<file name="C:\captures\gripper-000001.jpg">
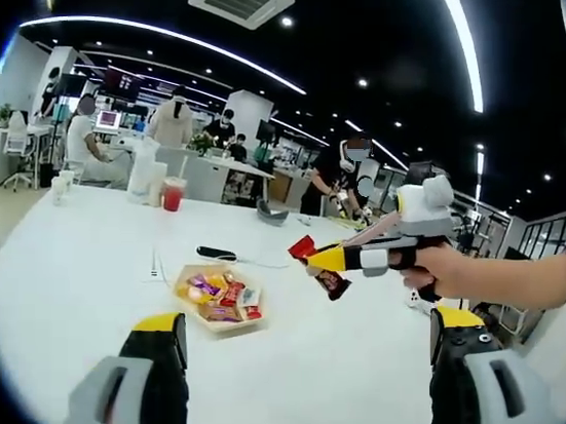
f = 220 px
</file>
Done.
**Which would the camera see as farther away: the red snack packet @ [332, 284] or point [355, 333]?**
Point [355, 333]

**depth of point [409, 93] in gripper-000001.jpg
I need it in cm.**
~280cm

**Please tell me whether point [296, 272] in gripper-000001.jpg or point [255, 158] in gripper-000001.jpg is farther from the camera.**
Point [255, 158] in gripper-000001.jpg

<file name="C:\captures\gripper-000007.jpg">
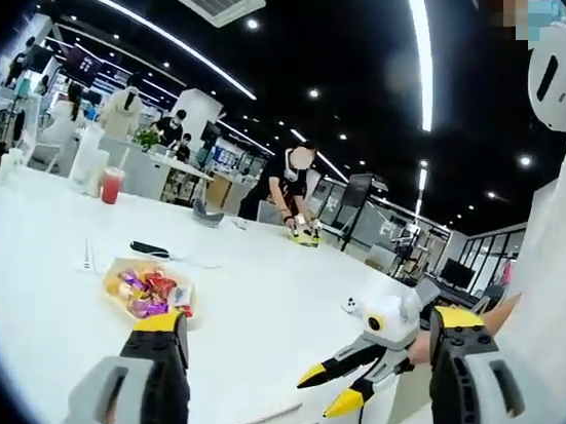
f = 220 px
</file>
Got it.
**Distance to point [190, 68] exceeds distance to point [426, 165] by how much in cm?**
~57cm

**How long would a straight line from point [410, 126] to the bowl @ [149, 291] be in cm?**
~382cm

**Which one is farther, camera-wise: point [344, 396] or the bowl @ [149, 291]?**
The bowl @ [149, 291]

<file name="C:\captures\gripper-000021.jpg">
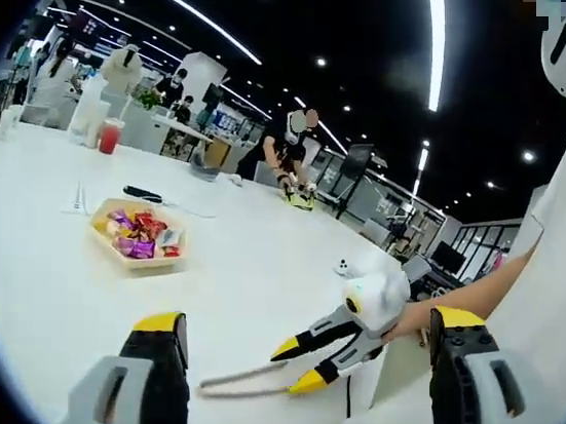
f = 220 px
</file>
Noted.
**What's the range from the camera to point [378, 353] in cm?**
~21cm

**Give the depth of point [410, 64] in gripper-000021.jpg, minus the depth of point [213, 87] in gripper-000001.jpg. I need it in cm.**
-344cm

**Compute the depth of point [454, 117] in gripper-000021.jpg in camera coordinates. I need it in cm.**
~227cm

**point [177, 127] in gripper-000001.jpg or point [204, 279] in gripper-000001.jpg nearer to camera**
Point [204, 279] in gripper-000001.jpg

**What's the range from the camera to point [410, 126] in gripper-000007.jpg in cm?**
~293cm

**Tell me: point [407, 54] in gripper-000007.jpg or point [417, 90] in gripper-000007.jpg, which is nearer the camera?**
Point [407, 54] in gripper-000007.jpg

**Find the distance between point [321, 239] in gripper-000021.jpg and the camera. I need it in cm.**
~105cm

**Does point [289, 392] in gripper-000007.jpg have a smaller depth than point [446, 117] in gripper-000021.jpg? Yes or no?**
Yes

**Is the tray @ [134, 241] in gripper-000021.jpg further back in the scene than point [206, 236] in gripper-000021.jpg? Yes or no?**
No

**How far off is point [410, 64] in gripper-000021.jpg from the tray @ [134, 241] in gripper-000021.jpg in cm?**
~319cm

